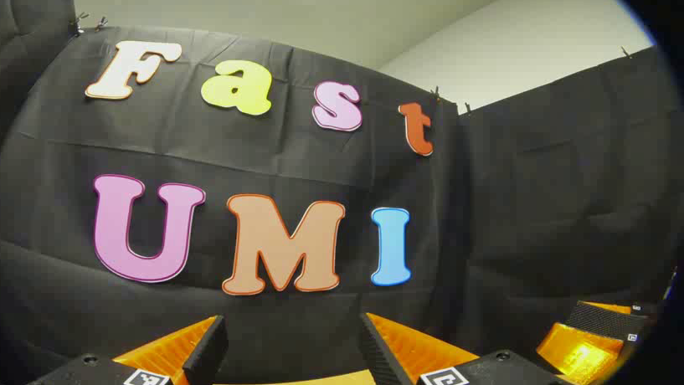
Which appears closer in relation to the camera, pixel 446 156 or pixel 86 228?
pixel 86 228

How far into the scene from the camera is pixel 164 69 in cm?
66.4

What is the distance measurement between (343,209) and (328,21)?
6.393 feet

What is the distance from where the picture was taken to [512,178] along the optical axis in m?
0.812

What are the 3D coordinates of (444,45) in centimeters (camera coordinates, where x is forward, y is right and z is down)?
(176.5, 91.8, -134.6)

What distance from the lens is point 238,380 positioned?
512 millimetres

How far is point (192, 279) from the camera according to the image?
55.6cm

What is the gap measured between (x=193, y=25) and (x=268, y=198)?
2.309 m

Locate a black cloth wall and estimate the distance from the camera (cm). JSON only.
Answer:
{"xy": [513, 219], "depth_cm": 77.2}

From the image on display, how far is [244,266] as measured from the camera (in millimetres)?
619

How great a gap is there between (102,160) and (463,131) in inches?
53.56

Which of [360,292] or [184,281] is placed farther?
[360,292]

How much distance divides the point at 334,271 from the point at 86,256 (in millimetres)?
696

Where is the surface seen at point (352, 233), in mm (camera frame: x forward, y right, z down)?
(799, 35, 143)

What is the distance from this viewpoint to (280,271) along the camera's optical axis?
0.657m

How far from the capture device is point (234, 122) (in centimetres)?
72.6

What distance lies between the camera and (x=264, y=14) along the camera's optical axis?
170.0 cm

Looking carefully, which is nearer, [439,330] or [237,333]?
[237,333]
